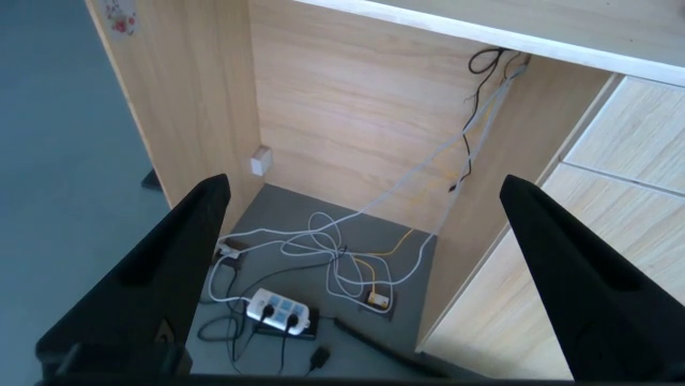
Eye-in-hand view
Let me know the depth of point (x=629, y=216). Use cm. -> Somewhere near 50.8 cm.
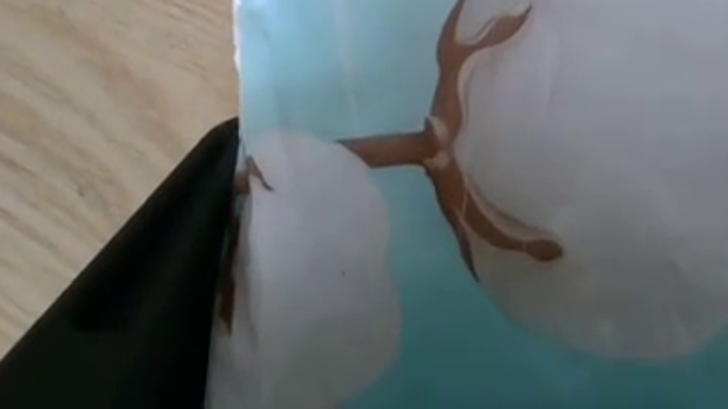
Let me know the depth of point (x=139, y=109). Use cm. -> Somewhere near 18.1 cm.
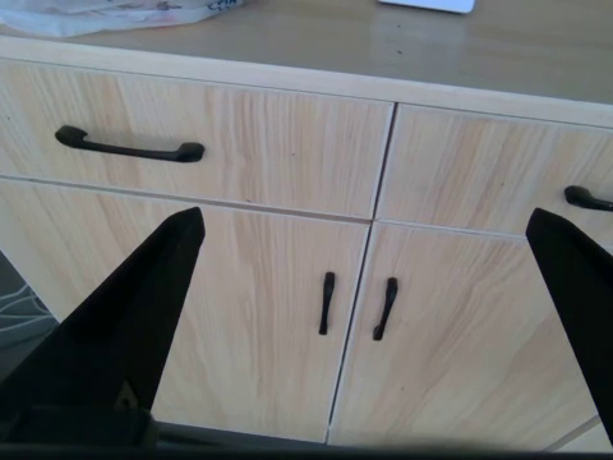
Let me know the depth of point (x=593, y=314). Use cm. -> Somewhere near 9.1 cm.
